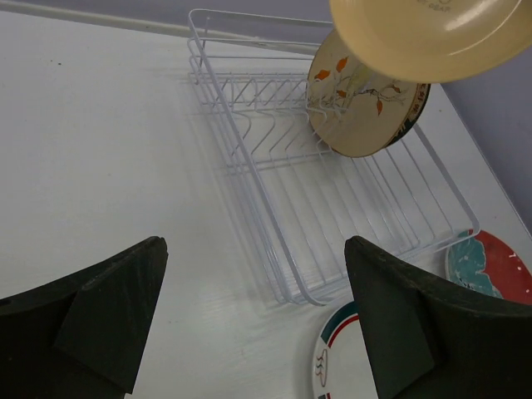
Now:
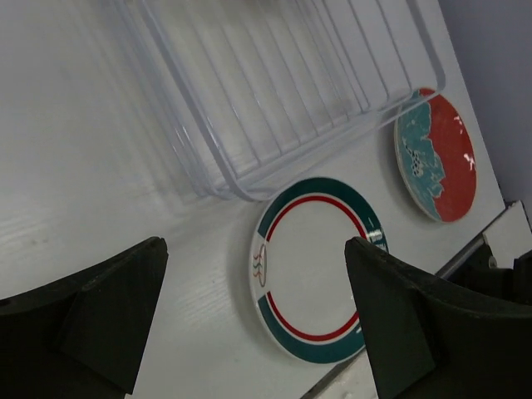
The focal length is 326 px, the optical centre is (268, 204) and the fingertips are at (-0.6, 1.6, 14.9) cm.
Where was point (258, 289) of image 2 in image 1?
[319, 387]
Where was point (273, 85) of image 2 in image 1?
[337, 226]
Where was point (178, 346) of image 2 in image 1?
out of view
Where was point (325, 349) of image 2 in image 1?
out of view
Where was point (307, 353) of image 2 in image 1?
out of view
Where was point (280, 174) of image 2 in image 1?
[340, 290]
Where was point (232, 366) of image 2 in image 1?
out of view
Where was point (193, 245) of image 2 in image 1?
[269, 342]
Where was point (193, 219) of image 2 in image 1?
[271, 321]
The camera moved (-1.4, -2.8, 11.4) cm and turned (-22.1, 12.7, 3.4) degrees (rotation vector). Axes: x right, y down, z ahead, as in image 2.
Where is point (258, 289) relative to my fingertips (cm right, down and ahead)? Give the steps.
Match in image 1: (319, 387)
Lens distortion: small
Without the rotation = (319, 387) rotated by (22.1, -12.7, -3.4) degrees = (250, 243)
Shift in y = 243 − 289 = -46 px
Pixels from centre = 243 − 204 = 39 px
Depth = (focal length × move down − pixels from centre × move ahead) / shift = (326 × (-2.8) − 39 × 11.4) / (-46) = (-912.8 − 444.6) / (-46) = -1357.4 / (-46) = 29.5 cm
Right of the camera = (x − centre x) × depth / focal length = (258 − 268) × 29.5 / 326 = -0.9 cm
Down from the camera = (y − centre y) × depth / focal length = (289 − 204) × 29.5 / 326 = 7.7 cm
Offset = (right, down, depth) − fingertips = (-0.9, 7.7, 29.5) − (-0.6, 1.6, 14.9) = (-0.3, 6.1, 14.6) cm
Would closing now pinch that exact spot? no
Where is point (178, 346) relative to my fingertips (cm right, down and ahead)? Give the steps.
Match in image 1: out of view, so can't triangulate
Depth ≈ 27.4 cm
Right of the camera = (x − centre x) × depth / focal length = (178 − 268) × 27.4 / 326 = -7.6 cm
Down from the camera = (y − centre y) × depth / focal length = (346 − 204) × 27.4 / 326 = 11.9 cm
Offset = (right, down, depth) − fingertips = (-7.6, 11.9, 27.4) − (-0.6, 1.6, 14.9) = (-7.0, 10.3, 12.5) cm
Would closing now pinch that exact spot? no
